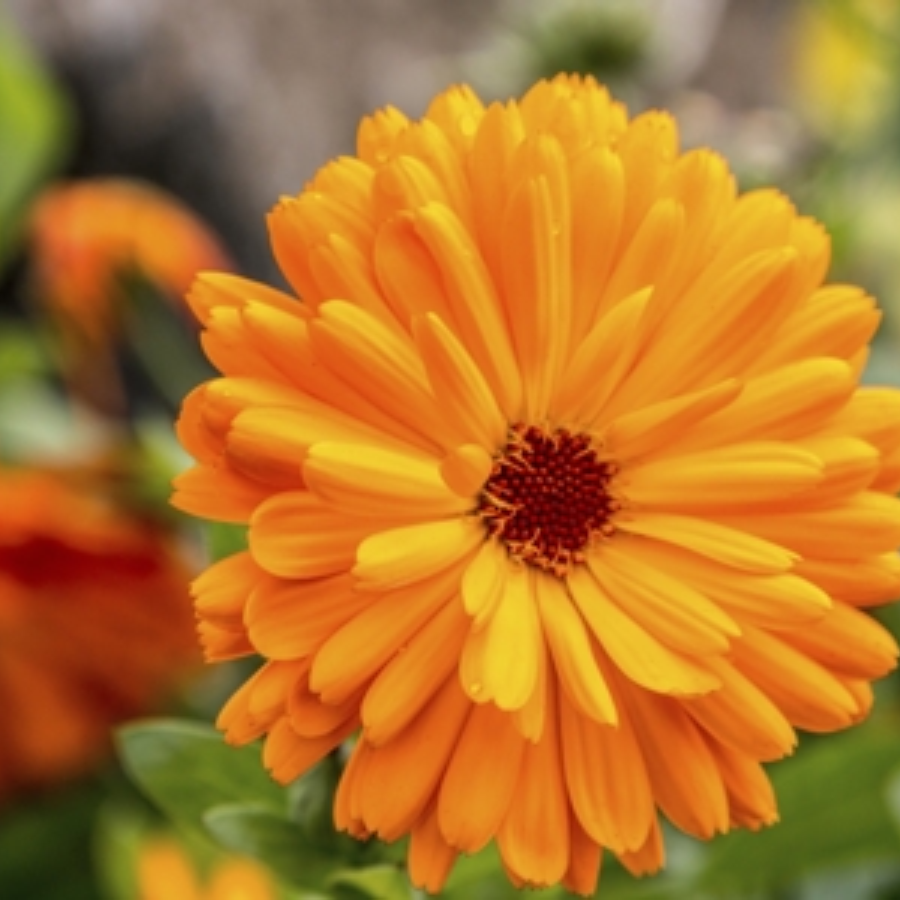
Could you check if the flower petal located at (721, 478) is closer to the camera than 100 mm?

No

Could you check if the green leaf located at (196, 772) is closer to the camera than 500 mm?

Yes

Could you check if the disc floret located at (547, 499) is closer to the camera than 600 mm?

Yes

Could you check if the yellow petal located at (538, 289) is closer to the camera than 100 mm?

No

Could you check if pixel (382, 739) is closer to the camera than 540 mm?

Yes

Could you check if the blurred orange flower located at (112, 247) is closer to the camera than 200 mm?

No

